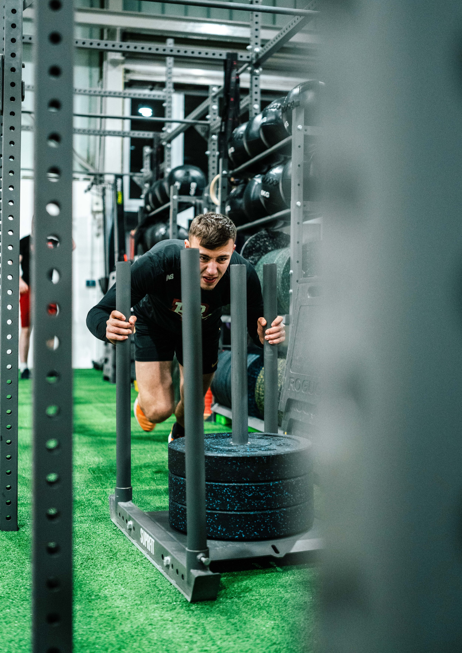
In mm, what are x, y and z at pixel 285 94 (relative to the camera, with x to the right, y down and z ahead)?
(874, -3718, 9633)

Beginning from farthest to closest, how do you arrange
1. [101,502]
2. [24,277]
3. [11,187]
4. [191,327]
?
[24,277]
[101,502]
[11,187]
[191,327]

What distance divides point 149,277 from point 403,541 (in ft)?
6.36

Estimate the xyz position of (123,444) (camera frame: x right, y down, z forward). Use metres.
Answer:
(-0.35, 0.39, 1.98)

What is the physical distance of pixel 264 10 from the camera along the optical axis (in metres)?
3.50

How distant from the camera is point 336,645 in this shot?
17.4 inches

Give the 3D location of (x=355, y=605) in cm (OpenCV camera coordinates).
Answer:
(9, 20, 44)

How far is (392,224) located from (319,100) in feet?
0.75

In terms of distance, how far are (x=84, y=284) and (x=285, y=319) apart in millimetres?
6776

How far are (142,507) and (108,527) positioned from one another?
0.77 ft

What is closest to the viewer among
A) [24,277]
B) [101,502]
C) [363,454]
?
[363,454]

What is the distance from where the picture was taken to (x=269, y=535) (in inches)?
66.4

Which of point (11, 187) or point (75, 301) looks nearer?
point (11, 187)

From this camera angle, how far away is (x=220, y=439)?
194 centimetres

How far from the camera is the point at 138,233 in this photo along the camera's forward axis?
7.21 metres

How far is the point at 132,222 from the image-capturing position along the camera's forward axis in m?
9.04

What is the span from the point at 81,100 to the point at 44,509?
29.3 ft

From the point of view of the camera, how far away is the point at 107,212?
843 centimetres

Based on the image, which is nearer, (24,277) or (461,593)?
(461,593)

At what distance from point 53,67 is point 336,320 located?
1.62 ft

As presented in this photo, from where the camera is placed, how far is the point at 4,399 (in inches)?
77.3

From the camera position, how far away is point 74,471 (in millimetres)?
2836

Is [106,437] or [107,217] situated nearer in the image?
[106,437]
